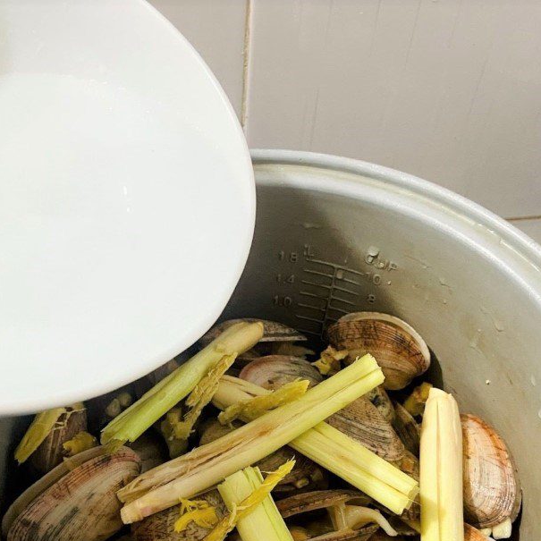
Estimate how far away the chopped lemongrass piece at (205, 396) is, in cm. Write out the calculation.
Edge pixels: (225, 356), (175, 439)
True size ≈ 3.5 cm
Size in pixels = √((225 − 175)² + (439 − 356)²) = 97 px
Focal length ≈ 830 px
Distance = focal length × true size / size in pixels = 830 × 3.5 / 97 = 29.9 cm
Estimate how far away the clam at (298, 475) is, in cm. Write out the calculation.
Edge pixels: (208, 421), (320, 488)
True size ≈ 4.8 cm
Size in pixels = √((320 − 208)² + (488 − 421)²) = 131 px
Distance = focal length × true size / size in pixels = 830 × 4.8 / 131 = 30.4 cm
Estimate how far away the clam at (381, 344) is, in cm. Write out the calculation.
Edge pixels: (345, 315), (420, 376)
True size ≈ 3.8 cm
Size in pixels = √((420 − 345)² + (376 − 315)²) = 97 px
Distance = focal length × true size / size in pixels = 830 × 3.8 / 97 = 32.5 cm
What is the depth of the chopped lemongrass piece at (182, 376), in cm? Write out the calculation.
Edge pixels: (105, 444), (259, 322)
True size ≈ 7.3 cm
Size in pixels = √((259 − 105)² + (444 − 322)²) = 196 px
Distance = focal length × true size / size in pixels = 830 × 7.3 / 196 = 30.9 cm
